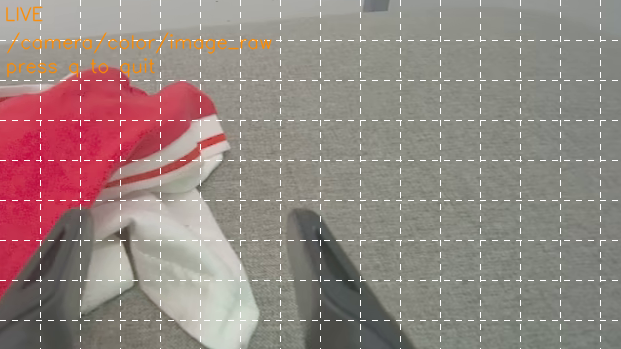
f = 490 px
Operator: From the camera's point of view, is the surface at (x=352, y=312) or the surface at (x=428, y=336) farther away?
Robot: The surface at (x=428, y=336)
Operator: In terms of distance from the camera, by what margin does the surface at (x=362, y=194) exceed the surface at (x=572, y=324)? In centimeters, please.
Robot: 3.2 cm
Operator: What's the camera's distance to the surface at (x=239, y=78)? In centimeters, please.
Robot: 28.3 cm
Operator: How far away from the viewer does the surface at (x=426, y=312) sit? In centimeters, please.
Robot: 17.9 cm
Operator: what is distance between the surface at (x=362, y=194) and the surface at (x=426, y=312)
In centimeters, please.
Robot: 5.5 cm
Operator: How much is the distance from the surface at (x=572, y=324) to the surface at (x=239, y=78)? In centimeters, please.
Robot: 18.6 cm
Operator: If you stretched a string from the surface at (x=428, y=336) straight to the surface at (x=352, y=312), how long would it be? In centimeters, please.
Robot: 9.8 cm
